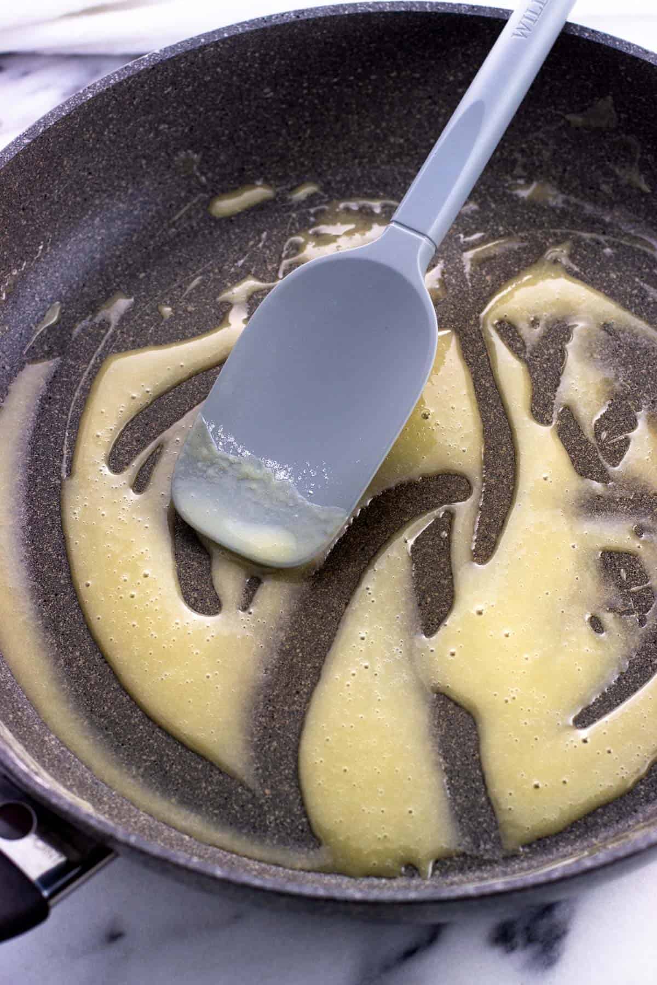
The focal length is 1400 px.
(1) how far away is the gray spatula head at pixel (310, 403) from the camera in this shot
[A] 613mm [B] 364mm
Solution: [B] 364mm
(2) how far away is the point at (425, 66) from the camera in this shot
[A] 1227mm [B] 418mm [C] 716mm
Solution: [B] 418mm
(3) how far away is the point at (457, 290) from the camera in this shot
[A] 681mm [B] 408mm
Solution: [B] 408mm
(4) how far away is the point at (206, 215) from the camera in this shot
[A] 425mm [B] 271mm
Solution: [A] 425mm
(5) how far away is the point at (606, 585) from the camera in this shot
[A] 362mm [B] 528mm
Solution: [A] 362mm
